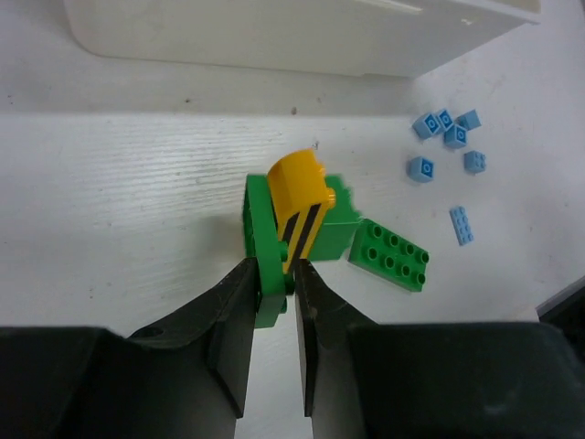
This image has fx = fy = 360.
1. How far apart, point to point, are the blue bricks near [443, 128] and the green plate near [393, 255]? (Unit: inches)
5.0 inches
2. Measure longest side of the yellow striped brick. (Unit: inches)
1.8 inches
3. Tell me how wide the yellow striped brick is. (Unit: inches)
1.0 inches
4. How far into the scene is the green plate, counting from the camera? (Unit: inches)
9.8 inches
